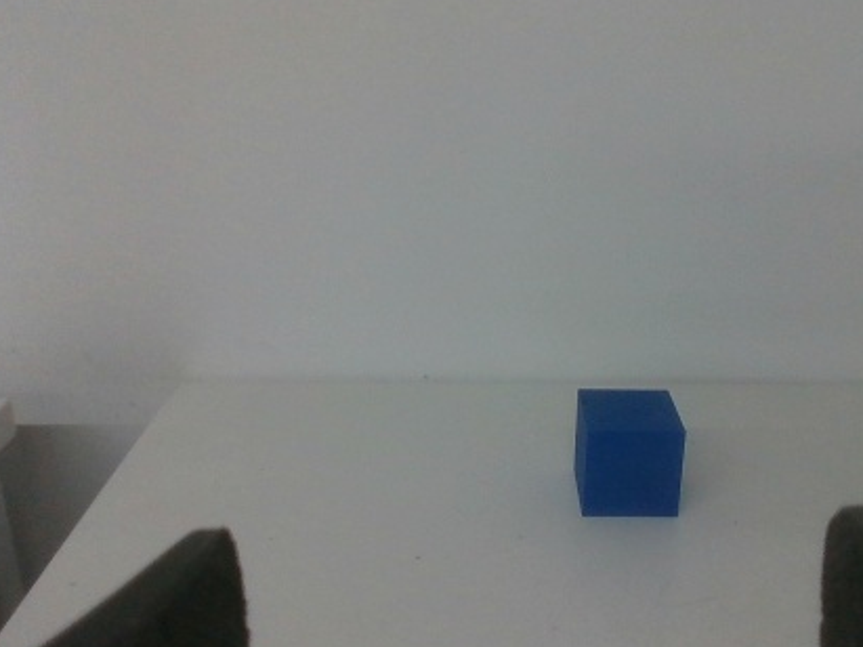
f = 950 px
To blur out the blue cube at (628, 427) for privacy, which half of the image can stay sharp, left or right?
left

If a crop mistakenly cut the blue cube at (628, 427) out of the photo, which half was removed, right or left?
right

